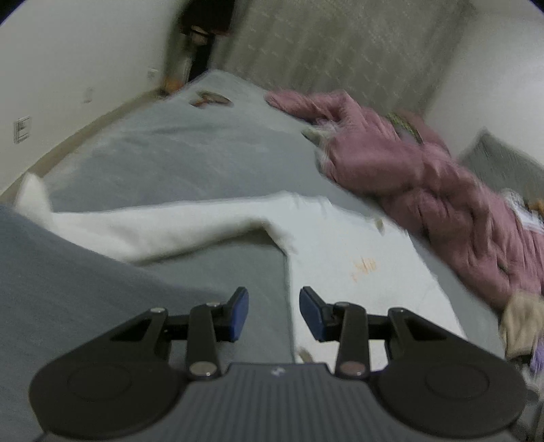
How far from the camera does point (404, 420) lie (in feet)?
0.125

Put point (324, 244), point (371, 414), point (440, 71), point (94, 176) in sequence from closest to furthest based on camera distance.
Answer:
point (371, 414) < point (94, 176) < point (324, 244) < point (440, 71)

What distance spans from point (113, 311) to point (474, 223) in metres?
0.717

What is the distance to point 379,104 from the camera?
2301 mm

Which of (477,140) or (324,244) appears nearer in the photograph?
(324,244)

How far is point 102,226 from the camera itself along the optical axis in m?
0.225

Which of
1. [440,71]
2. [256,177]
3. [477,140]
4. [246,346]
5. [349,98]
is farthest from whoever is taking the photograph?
[440,71]

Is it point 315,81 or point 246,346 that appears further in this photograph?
point 315,81

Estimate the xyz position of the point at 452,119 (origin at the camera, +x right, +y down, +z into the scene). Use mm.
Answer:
(1859, -1226, 2023)

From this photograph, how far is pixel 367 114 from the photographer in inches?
36.08

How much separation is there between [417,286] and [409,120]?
232.2cm

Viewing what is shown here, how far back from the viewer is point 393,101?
227.9 cm

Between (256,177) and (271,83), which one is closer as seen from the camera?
(256,177)

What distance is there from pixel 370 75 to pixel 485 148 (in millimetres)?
1340

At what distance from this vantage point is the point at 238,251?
30.4cm

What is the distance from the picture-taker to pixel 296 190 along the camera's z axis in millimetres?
485

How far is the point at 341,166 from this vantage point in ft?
2.030

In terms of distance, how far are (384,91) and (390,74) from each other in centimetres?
21.0

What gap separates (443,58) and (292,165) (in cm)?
290.9

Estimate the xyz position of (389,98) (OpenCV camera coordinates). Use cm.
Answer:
(120.0, -146.0, 225.3)

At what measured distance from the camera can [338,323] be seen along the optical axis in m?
0.099

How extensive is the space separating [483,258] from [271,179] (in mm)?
587

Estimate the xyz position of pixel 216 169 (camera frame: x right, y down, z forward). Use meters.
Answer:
(-0.107, -0.112, 0.420)
